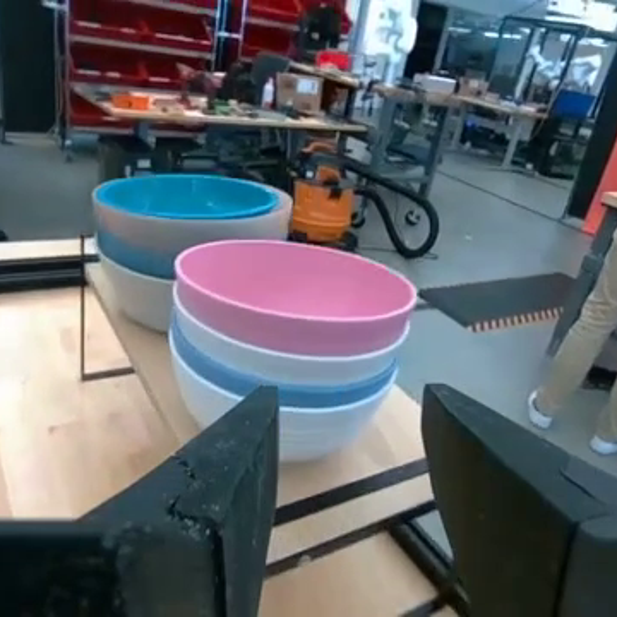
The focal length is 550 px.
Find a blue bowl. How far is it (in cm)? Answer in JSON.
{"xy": [173, 196], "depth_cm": 54.2}
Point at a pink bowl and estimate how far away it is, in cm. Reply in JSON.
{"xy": [299, 299], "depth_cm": 40.4}
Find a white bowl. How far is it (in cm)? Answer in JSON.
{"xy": [143, 292], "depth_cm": 43.7}
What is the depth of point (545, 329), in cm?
300.2
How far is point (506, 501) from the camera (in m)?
0.072
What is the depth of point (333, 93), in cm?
407.1
